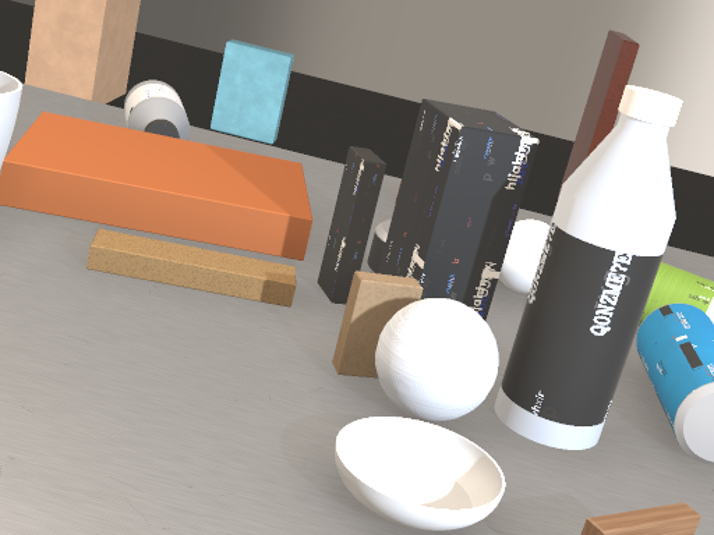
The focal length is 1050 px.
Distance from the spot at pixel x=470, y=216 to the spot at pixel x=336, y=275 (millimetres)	124 mm
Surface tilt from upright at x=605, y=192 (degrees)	25 degrees
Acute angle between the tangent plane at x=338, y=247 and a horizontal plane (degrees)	89 degrees
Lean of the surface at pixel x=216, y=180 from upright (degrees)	90 degrees
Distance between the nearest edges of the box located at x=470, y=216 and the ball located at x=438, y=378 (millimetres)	26 mm
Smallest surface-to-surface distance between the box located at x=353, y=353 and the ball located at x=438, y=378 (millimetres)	4 mm
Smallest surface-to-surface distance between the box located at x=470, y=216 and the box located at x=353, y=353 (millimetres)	10 mm
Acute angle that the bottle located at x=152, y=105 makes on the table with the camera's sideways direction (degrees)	76 degrees
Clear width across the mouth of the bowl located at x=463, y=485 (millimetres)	78 mm
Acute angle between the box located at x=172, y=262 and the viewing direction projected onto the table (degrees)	81 degrees
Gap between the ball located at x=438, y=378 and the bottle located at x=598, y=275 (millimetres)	15 mm
